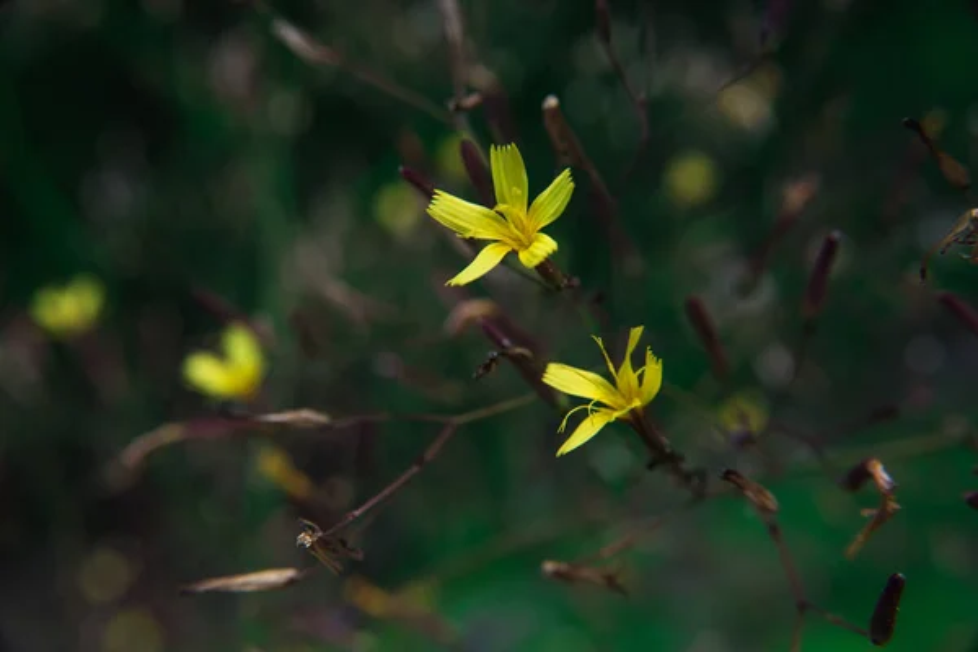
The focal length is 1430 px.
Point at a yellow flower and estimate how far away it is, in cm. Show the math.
Location: (506, 215)
Opposite edges: (447, 284), (569, 175)
Apparent size = √((569 − 447)² + (284 − 175)²) = 164 px
Real size ≈ 1.7 cm
Distance = focal length × real size ÷ apparent size = 1430 × 1.7 ÷ 164 = 14.8 cm
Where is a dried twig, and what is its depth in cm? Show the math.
Location: (427, 457)
Opposite edges: (321, 535), (532, 395)
Apparent size = √((532 − 321)² + (535 − 395)²) = 253 px
Real size ≈ 2.9 cm
Distance = focal length × real size ÷ apparent size = 1430 × 2.9 ÷ 253 = 16.4 cm
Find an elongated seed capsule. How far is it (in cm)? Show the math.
Location: (820, 276)
Opposite edges: (807, 318), (835, 232)
Apparent size = √((835 − 807)² + (318 − 232)²) = 90 px
Real size ≈ 1.1 cm
Distance = focal length × real size ÷ apparent size = 1430 × 1.1 ÷ 90 = 17.5 cm
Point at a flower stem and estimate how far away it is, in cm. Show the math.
Location: (665, 453)
Opposite edges: (629, 414), (703, 494)
Apparent size = √((703 − 629)² + (494 − 414)²) = 109 px
Real size ≈ 1.2 cm
Distance = focal length × real size ÷ apparent size = 1430 × 1.2 ÷ 109 = 15.7 cm
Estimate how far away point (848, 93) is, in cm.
22.3
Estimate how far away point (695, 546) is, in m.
0.22
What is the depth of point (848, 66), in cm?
22.3
